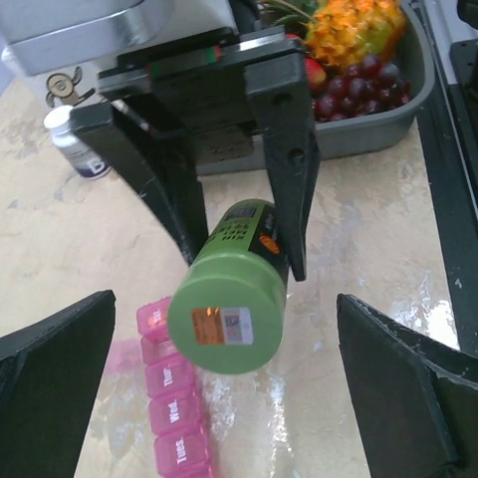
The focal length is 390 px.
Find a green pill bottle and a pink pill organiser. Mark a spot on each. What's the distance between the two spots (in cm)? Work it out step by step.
Green pill bottle: pixel (225, 318), depth ≈ 15.9 cm
Pink pill organiser: pixel (176, 407), depth ≈ 29.7 cm
Gap across the image ≈ 10.6 cm
Depth gap = 29.7 − 15.9 = 13.8 cm
Straight-line distance = √(gap across the image² + depth gap²) = √(10.6² + 13.8²) = 17.4 cm
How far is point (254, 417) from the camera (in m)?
0.301
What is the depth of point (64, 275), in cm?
43.1
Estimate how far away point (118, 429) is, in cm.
32.1
